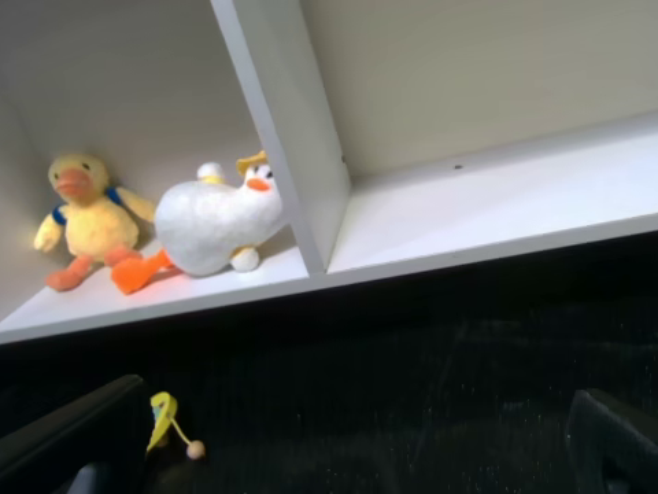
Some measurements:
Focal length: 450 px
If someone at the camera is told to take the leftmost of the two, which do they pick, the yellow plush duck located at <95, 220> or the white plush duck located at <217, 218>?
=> The yellow plush duck.
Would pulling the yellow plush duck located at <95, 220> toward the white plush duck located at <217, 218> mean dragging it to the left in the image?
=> No.
